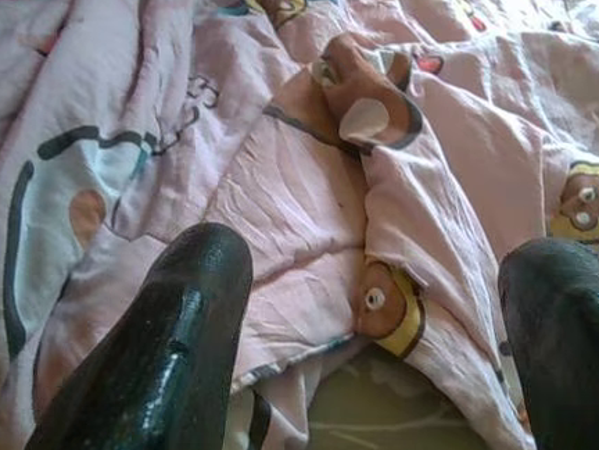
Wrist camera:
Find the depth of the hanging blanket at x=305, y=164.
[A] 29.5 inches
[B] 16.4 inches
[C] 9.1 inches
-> [B] 16.4 inches
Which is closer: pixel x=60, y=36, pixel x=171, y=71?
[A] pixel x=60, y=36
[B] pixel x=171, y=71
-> [A] pixel x=60, y=36
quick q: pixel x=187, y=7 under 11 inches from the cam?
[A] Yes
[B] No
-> [B] No
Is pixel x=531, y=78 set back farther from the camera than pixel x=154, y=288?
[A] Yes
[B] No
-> [A] Yes
